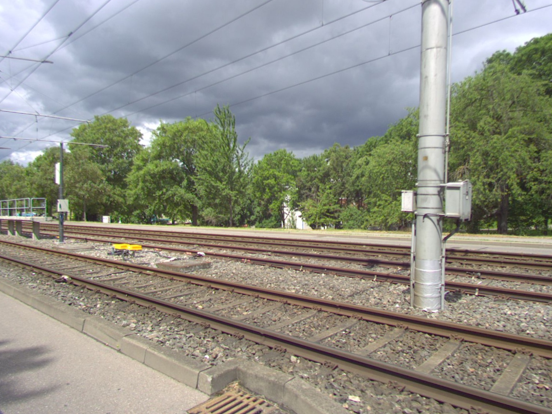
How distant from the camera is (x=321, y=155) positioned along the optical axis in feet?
221

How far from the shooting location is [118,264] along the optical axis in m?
9.85

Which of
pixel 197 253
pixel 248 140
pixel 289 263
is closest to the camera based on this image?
pixel 289 263

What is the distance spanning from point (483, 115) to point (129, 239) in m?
22.5

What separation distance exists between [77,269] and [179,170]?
34688 mm

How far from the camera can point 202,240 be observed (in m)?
16.9

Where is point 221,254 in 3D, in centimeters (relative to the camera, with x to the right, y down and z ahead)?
(-173, 148, 1243)

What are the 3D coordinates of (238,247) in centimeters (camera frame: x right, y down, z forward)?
(-136, 143, 1414)

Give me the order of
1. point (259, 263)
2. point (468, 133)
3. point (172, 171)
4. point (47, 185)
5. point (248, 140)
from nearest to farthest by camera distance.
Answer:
point (259, 263), point (468, 133), point (248, 140), point (172, 171), point (47, 185)

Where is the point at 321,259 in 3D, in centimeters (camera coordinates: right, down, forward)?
(120, 137, 1034)

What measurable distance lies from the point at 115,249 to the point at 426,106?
12.5 m

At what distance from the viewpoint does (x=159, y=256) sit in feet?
38.7

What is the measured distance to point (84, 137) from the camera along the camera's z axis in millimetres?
58694

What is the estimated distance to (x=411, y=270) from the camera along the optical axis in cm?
854

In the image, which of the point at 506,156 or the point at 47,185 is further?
the point at 47,185

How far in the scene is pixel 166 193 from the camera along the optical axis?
4306 centimetres

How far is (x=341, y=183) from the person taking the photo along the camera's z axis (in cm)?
5782

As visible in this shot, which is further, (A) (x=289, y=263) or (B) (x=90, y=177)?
(B) (x=90, y=177)

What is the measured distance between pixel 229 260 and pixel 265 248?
10.1 ft

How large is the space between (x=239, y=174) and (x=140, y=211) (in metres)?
35.8

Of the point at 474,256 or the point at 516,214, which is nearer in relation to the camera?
the point at 474,256

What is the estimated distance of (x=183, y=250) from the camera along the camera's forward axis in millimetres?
12278

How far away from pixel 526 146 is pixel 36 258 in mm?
22640
